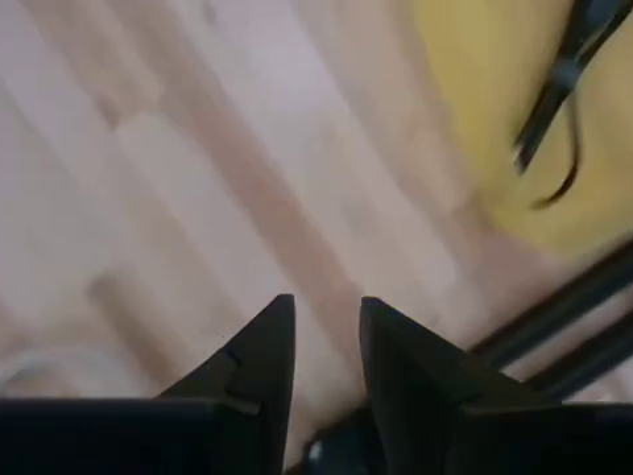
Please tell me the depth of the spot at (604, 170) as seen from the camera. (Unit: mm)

Around 351 mm.

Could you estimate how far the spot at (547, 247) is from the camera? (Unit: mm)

Around 356 mm.

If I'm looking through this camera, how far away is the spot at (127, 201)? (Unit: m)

Around 0.302 m.

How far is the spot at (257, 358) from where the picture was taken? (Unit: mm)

Around 69 mm.

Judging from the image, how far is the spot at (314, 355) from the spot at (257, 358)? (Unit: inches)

Around 11.0 in.

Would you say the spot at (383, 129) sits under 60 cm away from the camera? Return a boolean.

True

